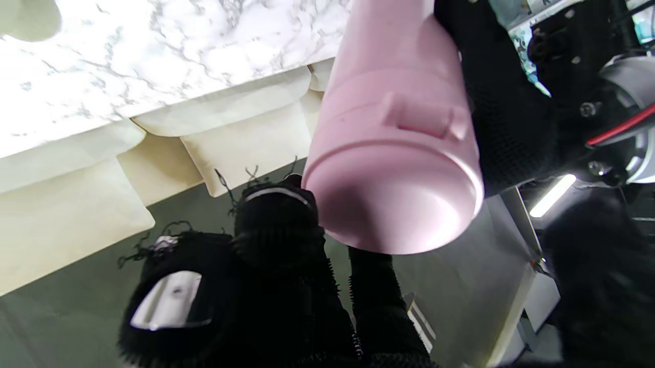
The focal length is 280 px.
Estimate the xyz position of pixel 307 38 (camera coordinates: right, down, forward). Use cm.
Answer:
(-2.1, -25.0, 46.7)

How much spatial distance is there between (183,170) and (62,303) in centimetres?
29.7

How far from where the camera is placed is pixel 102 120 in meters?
0.396

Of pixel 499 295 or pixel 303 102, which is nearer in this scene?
pixel 303 102

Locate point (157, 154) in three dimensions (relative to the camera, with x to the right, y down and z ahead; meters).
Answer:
(-0.333, -0.068, 0.569)

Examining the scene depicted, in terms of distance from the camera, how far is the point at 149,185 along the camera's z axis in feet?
1.807

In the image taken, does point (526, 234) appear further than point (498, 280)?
Yes

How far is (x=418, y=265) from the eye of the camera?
890mm

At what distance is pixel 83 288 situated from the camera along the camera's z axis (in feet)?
1.510

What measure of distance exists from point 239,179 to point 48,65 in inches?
16.51

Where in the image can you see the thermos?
(398, 153)

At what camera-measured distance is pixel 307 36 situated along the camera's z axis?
0.457 meters

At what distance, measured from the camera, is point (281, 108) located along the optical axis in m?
0.724

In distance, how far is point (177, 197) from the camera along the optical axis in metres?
0.574

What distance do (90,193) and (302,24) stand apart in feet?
1.523

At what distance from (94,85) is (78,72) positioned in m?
0.034

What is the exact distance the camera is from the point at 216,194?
2.031 feet

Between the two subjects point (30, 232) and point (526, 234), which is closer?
point (30, 232)
